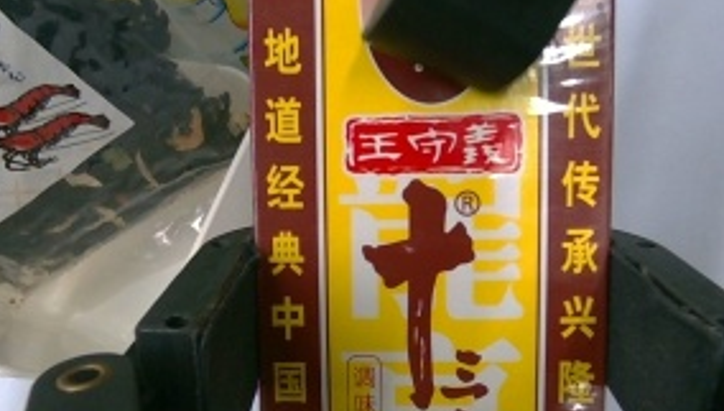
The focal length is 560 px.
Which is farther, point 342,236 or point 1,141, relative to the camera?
point 1,141

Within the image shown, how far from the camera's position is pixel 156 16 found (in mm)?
202

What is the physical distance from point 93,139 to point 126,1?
0.055 metres

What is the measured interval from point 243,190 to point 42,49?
0.285 feet

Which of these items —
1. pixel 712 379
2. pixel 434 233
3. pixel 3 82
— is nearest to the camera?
pixel 712 379

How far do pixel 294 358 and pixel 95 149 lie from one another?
171mm

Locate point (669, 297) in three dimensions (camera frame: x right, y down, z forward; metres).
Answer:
(0.040, 0.012, 0.070)

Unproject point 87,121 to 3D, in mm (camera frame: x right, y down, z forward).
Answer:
(-103, -31, 211)

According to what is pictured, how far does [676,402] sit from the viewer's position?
6.6 centimetres

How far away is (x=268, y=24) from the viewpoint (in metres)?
0.083

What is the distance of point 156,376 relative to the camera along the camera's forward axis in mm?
63

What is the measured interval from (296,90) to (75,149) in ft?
0.550

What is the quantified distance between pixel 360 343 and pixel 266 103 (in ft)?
0.127

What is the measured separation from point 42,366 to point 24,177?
74mm

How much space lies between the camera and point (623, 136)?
0.729ft

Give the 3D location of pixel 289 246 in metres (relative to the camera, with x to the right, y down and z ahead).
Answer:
(-0.011, 0.006, 0.084)

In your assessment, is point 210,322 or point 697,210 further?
point 697,210

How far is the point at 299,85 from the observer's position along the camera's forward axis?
0.083m

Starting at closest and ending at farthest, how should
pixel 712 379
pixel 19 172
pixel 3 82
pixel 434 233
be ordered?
pixel 712 379, pixel 434 233, pixel 3 82, pixel 19 172

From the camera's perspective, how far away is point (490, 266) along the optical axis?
3.20 inches

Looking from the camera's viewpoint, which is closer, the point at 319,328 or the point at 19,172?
the point at 319,328

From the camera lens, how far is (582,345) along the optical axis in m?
0.081

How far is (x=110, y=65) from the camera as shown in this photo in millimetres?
200
